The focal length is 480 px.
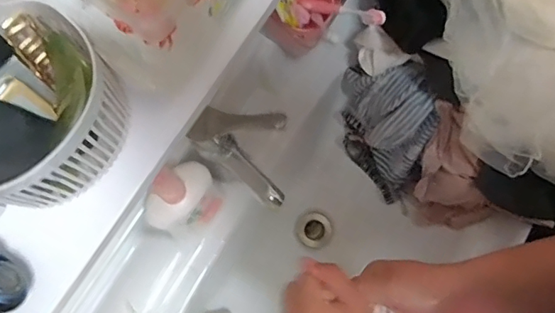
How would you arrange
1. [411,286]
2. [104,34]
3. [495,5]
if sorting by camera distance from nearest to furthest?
[104,34], [411,286], [495,5]

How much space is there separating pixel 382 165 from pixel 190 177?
31.8 centimetres

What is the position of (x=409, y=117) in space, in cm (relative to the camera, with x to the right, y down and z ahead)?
(19.0, -5.5, 68.2)

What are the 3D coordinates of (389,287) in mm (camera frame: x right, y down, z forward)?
(100, 117, 425)

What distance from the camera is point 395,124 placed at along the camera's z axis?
27.66 inches

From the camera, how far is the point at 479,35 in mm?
524

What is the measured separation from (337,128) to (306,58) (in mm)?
132

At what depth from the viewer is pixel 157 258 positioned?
2.218 feet

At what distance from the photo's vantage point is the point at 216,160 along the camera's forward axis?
1.891 feet

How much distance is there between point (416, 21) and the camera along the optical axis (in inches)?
24.03

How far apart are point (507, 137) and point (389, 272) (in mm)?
234

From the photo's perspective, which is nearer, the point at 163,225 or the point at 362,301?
the point at 362,301

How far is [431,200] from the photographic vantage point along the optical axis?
2.377 feet

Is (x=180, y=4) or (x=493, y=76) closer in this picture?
(x=180, y=4)

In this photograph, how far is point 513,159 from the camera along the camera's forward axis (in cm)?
54.6

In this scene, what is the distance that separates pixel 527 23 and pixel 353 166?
0.388 metres

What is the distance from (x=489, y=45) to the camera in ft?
1.721

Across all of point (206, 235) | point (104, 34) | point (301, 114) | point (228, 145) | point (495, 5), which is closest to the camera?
point (104, 34)

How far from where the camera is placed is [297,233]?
2.664 feet

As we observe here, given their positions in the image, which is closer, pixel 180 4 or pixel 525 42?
pixel 180 4

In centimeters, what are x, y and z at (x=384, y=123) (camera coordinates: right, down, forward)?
(16.1, -5.0, 71.7)

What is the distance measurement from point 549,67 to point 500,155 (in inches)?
4.31

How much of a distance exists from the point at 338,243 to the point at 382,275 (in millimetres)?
397
